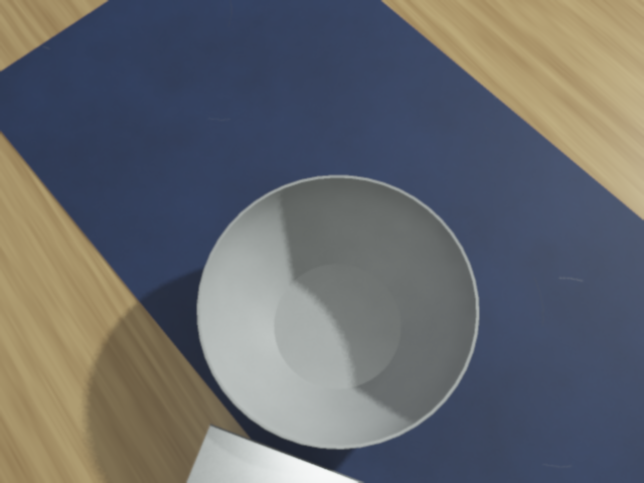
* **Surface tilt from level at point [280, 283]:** 40 degrees
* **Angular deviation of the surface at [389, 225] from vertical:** 35 degrees
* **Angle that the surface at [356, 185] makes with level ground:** 80 degrees
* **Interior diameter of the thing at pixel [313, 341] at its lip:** 11 centimeters
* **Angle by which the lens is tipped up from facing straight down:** 21 degrees
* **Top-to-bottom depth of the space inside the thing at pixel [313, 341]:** 4 centimeters
